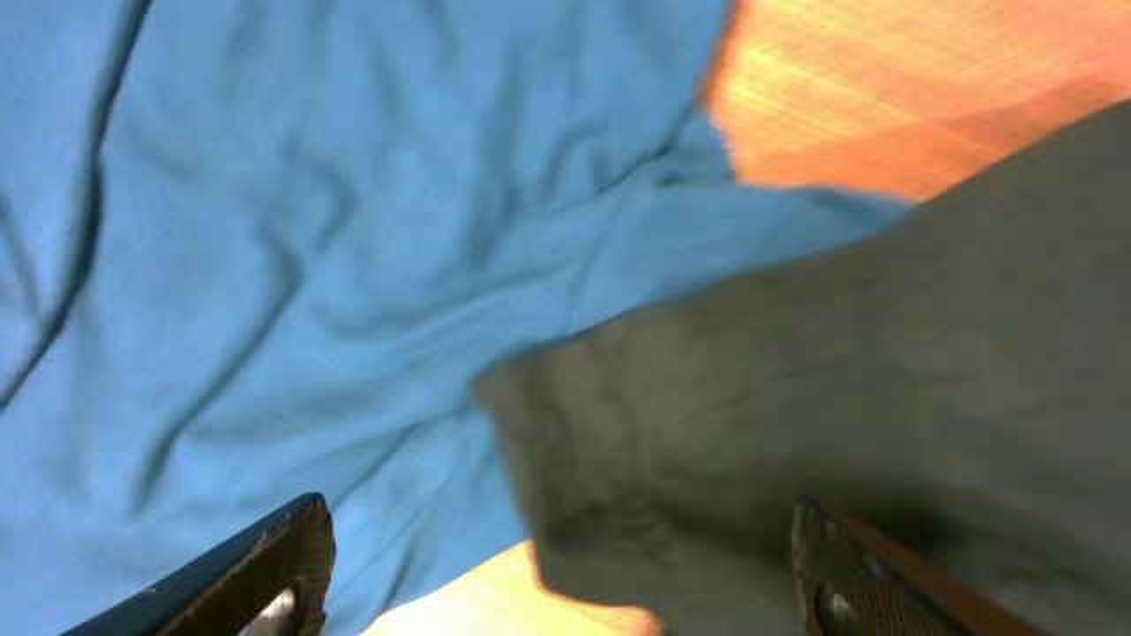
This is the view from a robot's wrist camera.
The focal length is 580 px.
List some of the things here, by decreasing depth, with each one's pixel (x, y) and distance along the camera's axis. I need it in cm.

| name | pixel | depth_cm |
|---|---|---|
| dark gray cloth | [956, 377] | 22.7 |
| blue cloth | [257, 255] | 20.7 |

